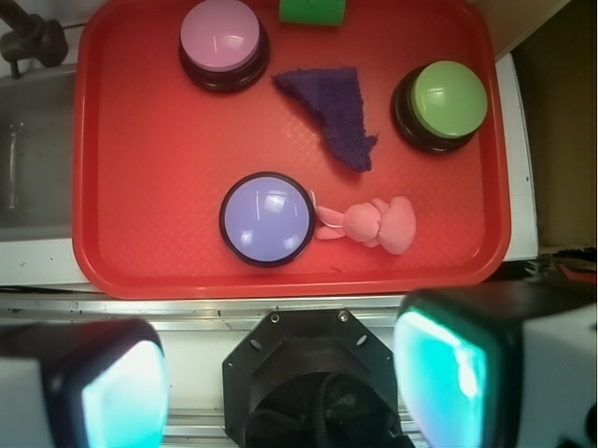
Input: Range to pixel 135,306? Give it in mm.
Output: 279 mm.
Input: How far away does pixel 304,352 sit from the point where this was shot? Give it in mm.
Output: 234 mm.
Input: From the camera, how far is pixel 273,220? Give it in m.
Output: 0.255 m.
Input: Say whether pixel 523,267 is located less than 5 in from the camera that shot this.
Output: No.
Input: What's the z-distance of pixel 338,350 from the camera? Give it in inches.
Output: 9.8 in.
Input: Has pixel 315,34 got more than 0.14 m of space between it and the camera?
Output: Yes.
